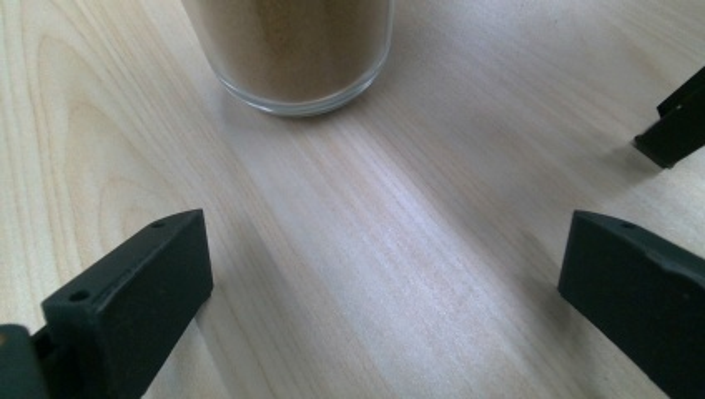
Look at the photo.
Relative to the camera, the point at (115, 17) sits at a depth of 19.1 centimetres.
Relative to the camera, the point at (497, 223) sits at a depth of 13.9 centimetres.
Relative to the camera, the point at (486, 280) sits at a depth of 13.0 centimetres.
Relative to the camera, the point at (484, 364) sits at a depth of 11.7 centimetres.
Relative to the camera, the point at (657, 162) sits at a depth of 14.8 centimetres.
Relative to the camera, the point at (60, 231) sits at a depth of 14.0 centimetres.
